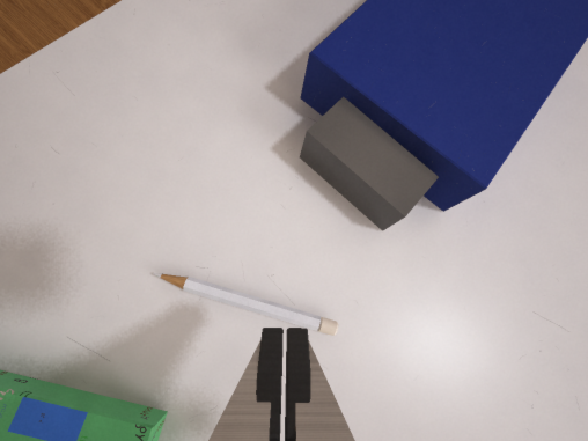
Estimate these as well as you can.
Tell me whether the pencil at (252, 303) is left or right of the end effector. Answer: Left
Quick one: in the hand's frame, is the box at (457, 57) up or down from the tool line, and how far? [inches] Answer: Up 3.5 inches
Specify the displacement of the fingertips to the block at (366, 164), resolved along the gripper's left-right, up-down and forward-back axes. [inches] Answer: Right 1.6 inches, up 1.4 inches and forward 3.2 inches
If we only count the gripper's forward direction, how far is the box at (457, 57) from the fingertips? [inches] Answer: 4.7 inches
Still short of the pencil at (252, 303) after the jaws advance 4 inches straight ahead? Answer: No
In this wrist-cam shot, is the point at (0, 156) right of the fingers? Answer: No
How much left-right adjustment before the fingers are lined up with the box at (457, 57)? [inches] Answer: Right 3.7 inches
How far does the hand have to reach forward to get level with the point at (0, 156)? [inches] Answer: 3.7 inches
